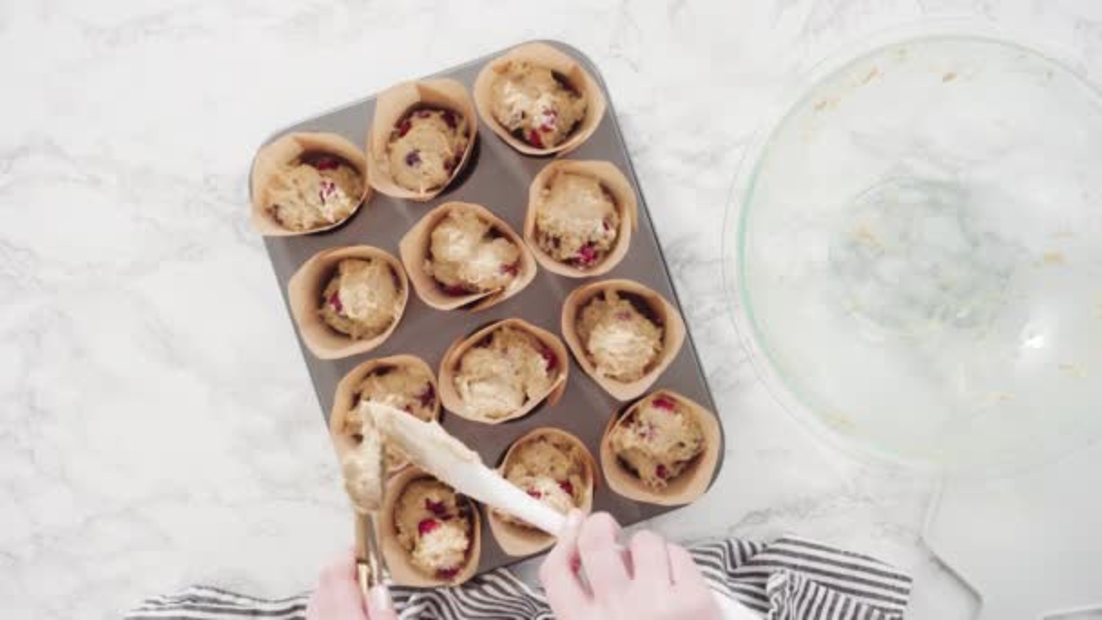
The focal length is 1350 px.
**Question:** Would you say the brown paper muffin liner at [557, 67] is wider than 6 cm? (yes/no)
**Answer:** yes

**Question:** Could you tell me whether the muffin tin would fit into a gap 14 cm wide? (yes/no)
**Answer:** no

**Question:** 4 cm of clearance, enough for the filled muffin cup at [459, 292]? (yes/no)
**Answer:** no

